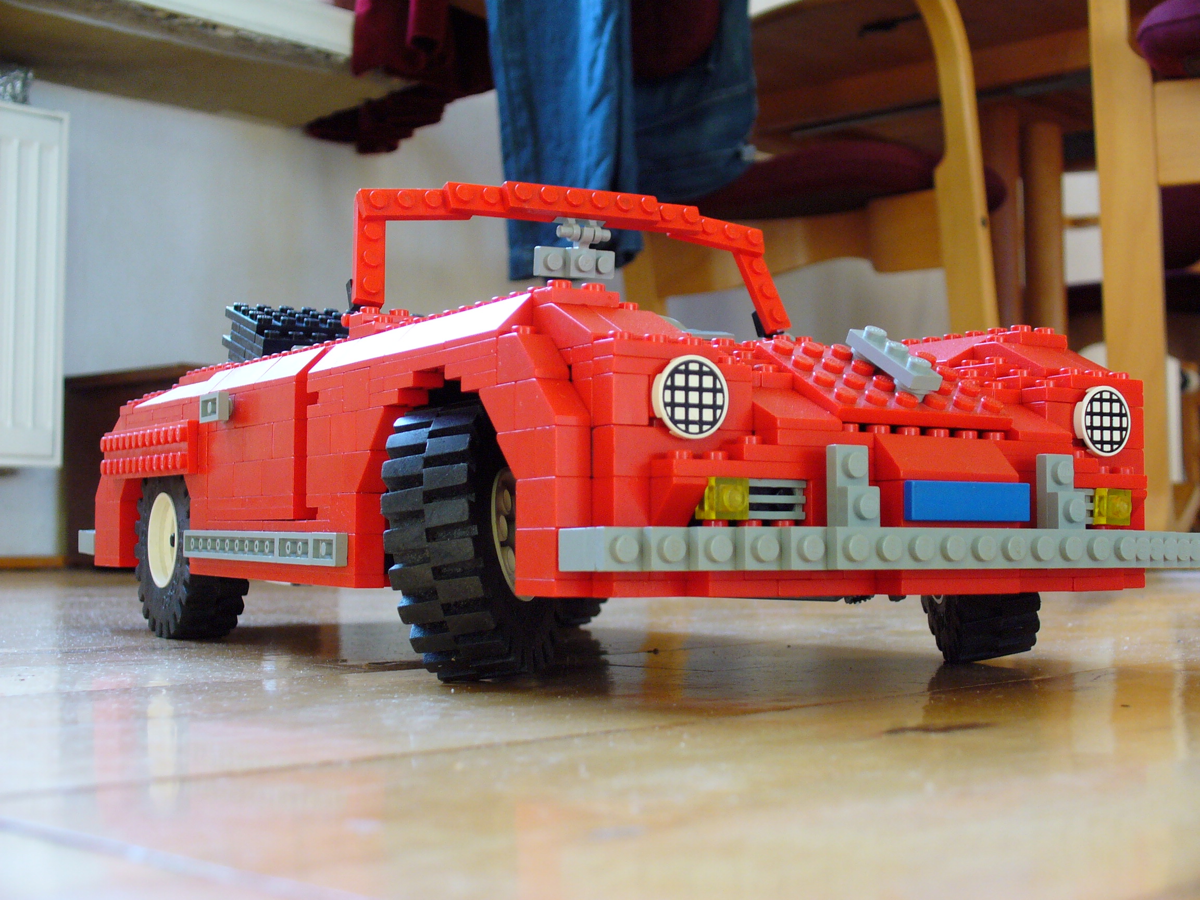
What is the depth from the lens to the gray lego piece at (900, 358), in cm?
35.3
